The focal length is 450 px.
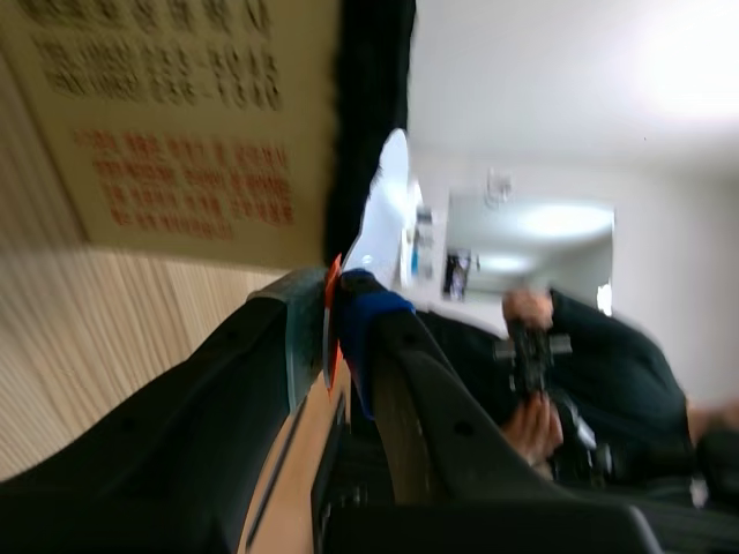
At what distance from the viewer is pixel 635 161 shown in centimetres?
215.0

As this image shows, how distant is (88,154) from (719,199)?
9.051 feet

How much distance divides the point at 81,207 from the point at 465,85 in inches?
73.73

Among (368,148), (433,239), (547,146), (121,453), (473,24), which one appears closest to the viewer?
(121,453)

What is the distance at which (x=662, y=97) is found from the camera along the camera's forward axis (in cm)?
165.8

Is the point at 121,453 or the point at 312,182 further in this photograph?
the point at 312,182

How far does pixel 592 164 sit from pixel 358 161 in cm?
246.1

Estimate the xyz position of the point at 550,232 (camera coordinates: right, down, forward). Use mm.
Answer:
(993, -239, 2580)

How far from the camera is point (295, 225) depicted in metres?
0.143

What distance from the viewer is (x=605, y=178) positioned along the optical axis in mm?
2325

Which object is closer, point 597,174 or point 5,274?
point 5,274

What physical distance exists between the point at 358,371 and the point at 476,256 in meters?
2.684

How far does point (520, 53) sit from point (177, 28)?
1706 millimetres

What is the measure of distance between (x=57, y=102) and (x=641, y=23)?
165.1cm

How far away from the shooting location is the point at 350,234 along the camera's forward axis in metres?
0.140

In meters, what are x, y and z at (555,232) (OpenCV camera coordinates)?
(1.023, -0.238, 2.571)

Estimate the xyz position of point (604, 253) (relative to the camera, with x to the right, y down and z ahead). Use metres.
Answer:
(1.204, -0.111, 2.372)

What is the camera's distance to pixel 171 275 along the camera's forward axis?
0.754ft

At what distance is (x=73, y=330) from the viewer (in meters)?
0.173

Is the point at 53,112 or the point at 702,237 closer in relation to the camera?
the point at 53,112

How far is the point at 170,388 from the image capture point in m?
0.072

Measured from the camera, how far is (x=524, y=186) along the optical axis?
2.416 meters

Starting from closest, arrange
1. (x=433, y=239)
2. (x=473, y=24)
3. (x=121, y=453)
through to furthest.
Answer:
(x=121, y=453), (x=473, y=24), (x=433, y=239)
